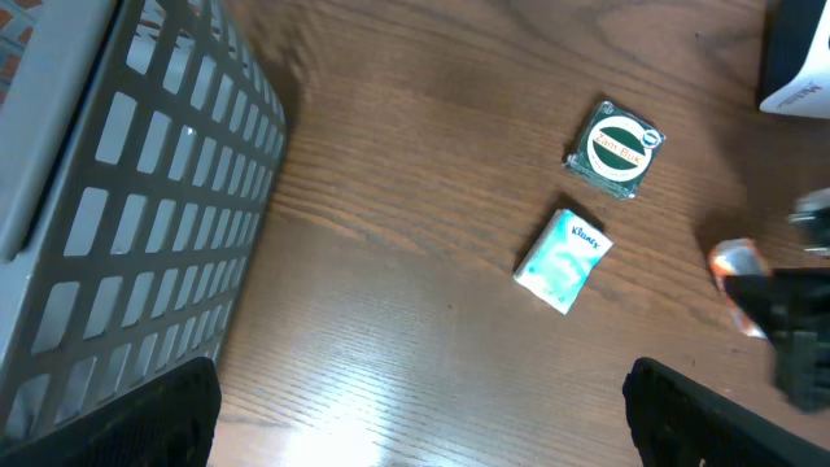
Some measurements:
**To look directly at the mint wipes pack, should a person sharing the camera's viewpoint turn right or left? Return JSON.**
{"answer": "right"}

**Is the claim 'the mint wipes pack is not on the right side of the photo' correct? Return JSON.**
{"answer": "no"}

